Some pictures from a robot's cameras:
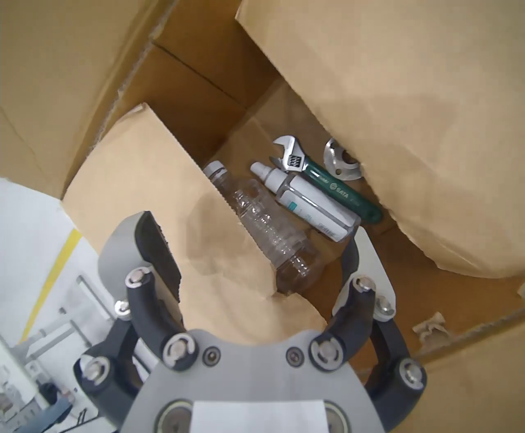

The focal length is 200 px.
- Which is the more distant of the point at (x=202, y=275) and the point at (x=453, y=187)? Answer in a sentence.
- The farther one is the point at (x=202, y=275).
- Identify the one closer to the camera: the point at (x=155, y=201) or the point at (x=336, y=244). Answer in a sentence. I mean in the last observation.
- The closer one is the point at (x=155, y=201).
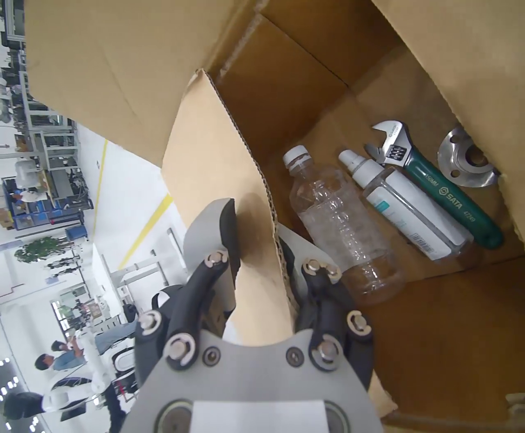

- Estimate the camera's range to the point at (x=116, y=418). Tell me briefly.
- 55.2 in.
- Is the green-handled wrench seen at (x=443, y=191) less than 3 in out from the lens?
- No.
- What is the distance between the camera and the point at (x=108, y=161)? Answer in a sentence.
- It's about 90.9 in away.
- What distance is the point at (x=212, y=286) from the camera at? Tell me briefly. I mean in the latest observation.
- 3.1 in.
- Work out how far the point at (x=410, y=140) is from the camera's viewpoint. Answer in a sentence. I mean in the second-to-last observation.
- Its depth is about 3.8 in.
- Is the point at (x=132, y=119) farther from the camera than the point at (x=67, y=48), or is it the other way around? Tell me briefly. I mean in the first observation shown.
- Probably the point at (x=132, y=119).
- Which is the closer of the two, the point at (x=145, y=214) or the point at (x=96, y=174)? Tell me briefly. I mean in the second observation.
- Closer: the point at (x=145, y=214)
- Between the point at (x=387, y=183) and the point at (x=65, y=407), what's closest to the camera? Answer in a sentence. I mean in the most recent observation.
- The point at (x=387, y=183) is nearer the lens.
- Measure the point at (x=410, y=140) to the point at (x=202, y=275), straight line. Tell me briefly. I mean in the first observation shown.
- Roughly 6.0 in in a straight line.
